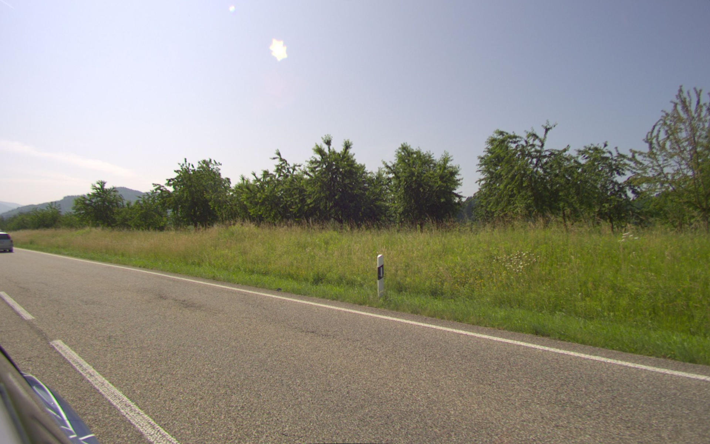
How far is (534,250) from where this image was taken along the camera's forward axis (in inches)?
343

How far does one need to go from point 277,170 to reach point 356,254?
2210 centimetres

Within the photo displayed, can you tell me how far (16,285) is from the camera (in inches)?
391

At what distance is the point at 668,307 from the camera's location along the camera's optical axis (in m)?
5.99

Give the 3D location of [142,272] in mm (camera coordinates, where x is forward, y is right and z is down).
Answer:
(12682, -7110, 1731)

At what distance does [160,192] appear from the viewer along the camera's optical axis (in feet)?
127

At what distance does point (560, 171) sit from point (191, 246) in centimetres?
2068

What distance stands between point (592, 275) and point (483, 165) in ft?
75.4

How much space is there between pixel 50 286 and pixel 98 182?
53.7m

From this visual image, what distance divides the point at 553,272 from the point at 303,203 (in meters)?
20.4

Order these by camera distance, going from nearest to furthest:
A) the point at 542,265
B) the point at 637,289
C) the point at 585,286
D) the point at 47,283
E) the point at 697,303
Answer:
the point at 697,303, the point at 637,289, the point at 585,286, the point at 542,265, the point at 47,283

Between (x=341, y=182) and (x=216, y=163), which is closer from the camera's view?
(x=341, y=182)

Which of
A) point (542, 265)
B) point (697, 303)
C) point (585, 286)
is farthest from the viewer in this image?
point (542, 265)

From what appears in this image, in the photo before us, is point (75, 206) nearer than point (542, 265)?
No

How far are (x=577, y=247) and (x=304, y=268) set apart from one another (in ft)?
24.6

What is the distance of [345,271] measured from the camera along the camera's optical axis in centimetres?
1046

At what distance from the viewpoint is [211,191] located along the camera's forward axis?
1586 inches

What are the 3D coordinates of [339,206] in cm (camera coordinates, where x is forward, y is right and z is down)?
(2503, -67, -94)

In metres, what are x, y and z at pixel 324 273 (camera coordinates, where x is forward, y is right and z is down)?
(10.62, -0.72, 1.47)

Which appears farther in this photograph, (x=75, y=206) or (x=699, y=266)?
(x=75, y=206)

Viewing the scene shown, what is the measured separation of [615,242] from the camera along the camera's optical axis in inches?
329

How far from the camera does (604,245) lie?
8479 mm

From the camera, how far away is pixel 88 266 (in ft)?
49.8
